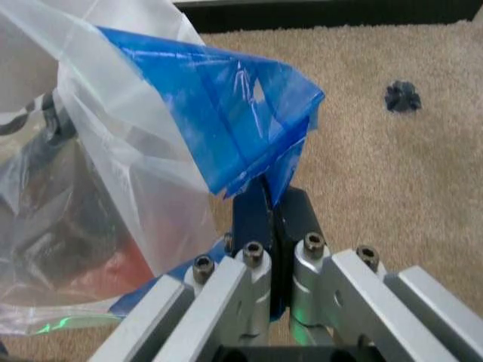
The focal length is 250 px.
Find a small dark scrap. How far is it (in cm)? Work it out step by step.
Position in the image: (401, 96)
Edges: (384, 98), (418, 94)
Size in the image = sqrt((418 - 384)^2 + (98 - 94)^2) = 34 px
Physical size ≈ 5.6 cm
Depth = focal length * physical size / size in the image = 250 * 5.6 / 34 = 41.2 cm
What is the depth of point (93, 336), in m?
0.321
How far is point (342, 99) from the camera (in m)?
0.429
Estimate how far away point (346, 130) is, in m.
0.407
